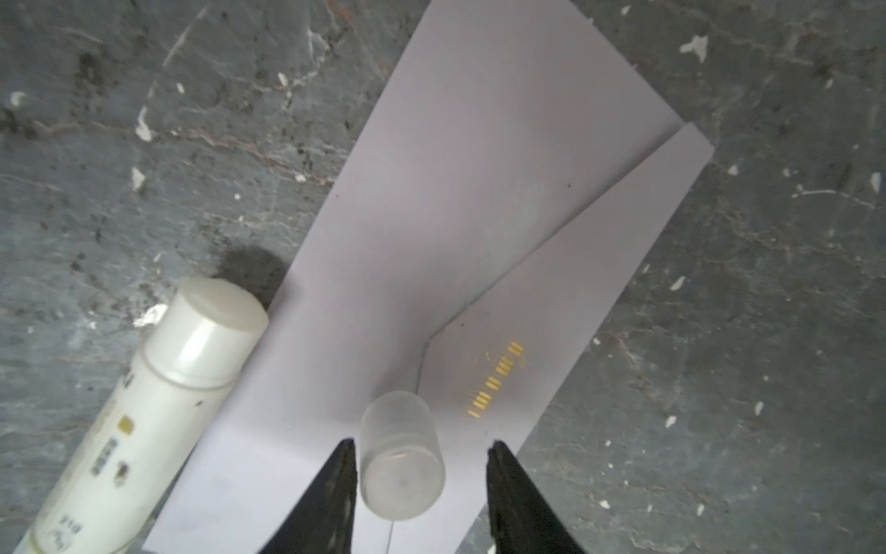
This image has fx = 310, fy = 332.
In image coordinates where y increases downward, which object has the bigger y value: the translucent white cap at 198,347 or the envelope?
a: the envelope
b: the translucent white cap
b
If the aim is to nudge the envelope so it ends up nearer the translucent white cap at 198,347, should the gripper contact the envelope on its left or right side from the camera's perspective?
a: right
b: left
a
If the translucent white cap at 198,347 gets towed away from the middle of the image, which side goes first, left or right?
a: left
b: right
a
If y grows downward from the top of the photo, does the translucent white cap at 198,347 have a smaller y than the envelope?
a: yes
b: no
b
